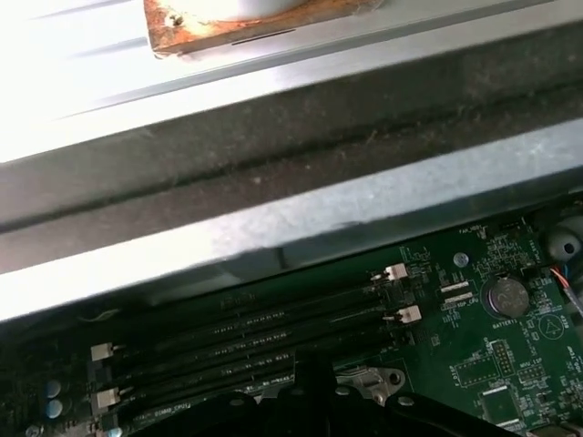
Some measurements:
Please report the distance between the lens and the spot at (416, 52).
0.237 metres
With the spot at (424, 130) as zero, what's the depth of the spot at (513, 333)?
0.136 metres
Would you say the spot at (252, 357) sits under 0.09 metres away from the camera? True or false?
false
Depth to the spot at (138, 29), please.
0.244 metres
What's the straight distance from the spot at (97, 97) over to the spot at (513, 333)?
0.281 metres
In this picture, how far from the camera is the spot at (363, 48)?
0.239 metres
